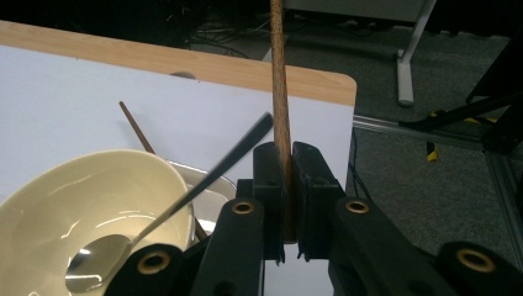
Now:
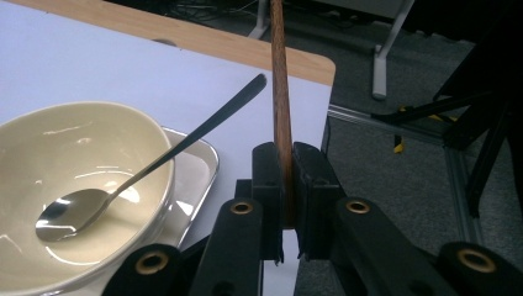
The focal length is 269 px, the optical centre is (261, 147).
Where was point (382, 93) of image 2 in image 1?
[409, 99]
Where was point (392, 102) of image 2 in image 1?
[421, 108]
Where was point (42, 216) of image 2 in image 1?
[69, 268]
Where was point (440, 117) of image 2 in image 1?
[477, 120]
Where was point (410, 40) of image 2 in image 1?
[434, 41]
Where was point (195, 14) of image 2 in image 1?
[214, 38]
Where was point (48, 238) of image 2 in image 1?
[77, 289]
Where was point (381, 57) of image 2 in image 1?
[405, 62]
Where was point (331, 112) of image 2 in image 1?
[356, 124]
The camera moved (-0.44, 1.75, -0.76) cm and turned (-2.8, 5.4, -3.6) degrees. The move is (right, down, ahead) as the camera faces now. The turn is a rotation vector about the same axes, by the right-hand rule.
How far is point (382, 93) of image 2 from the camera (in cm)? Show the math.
In image 1: (409, 99)
Lens distortion: small
Corrected for the turn = (409, 99) rotated by (2.8, -5.4, 3.6) degrees = (382, 96)
Parallax in y = 96 − 93 = 3 px, too small to triangulate
Depth ≈ 134.3 cm
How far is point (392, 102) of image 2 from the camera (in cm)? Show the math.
In image 1: (421, 108)
Lens distortion: small
Corrected for the turn = (421, 108) rotated by (2.8, -5.4, 3.6) degrees = (392, 106)
Parallax in y = 106 − 102 = 4 px, too small to triangulate
Depth ≈ 135.6 cm
